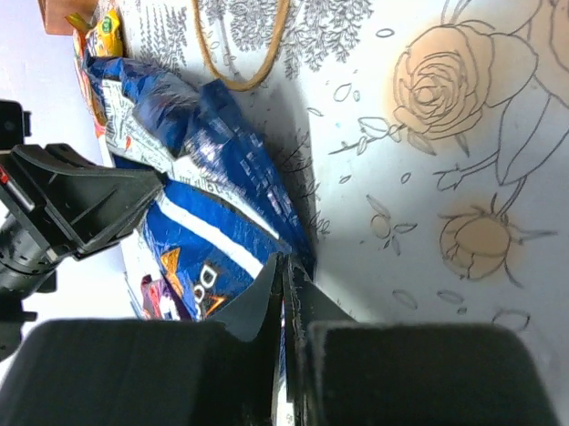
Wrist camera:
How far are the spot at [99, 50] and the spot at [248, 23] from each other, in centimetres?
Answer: About 27.0 cm
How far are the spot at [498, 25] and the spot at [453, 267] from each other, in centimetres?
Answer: About 5.6 cm
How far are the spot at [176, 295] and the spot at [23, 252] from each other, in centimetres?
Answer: About 13.7 cm
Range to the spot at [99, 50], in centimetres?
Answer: About 34.8 cm
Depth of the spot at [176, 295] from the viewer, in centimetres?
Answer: About 28.5 cm
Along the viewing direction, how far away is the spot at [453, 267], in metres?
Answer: About 0.093 m
